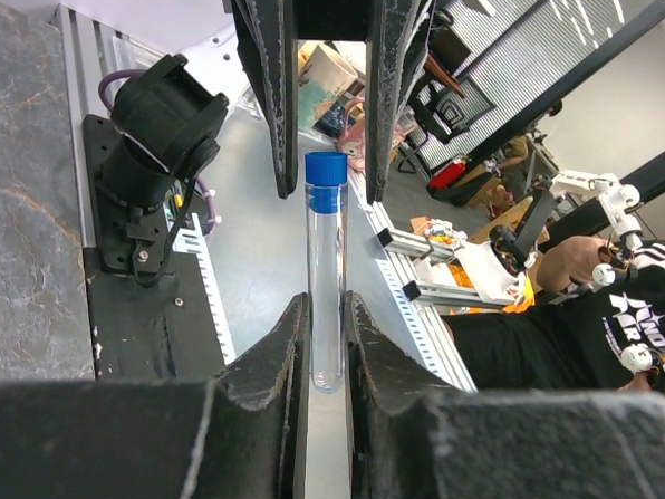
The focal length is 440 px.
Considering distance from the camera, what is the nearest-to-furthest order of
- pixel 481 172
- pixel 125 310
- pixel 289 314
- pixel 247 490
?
pixel 247 490 < pixel 289 314 < pixel 125 310 < pixel 481 172

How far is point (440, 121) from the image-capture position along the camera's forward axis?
405.9cm

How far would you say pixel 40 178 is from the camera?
0.39 metres

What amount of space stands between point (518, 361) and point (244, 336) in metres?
0.80

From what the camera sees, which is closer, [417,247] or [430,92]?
[417,247]

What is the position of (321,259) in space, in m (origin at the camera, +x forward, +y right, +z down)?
(0.137, -0.003, 0.003)

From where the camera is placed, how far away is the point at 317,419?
0.45m

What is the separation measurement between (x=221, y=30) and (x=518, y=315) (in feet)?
3.32

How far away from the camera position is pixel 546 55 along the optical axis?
3789 mm

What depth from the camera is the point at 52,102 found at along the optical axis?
45.5cm

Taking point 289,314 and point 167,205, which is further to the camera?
point 167,205

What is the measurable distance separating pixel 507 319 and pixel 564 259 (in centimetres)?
26.8

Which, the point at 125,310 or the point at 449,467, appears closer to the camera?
the point at 449,467

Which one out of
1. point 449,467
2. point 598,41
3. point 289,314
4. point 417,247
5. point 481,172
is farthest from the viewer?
point 481,172

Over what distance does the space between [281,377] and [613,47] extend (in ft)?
14.66

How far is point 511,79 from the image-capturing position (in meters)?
3.96

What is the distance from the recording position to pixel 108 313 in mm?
363

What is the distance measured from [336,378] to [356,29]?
5.25 inches

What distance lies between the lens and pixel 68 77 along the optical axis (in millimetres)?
492

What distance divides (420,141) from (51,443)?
450.8cm

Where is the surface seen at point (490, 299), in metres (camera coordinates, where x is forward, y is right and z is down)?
(0.925, 0.335, 0.106)

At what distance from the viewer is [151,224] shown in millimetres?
434

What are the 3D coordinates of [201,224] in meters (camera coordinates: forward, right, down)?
(0.504, -0.151, -0.028)
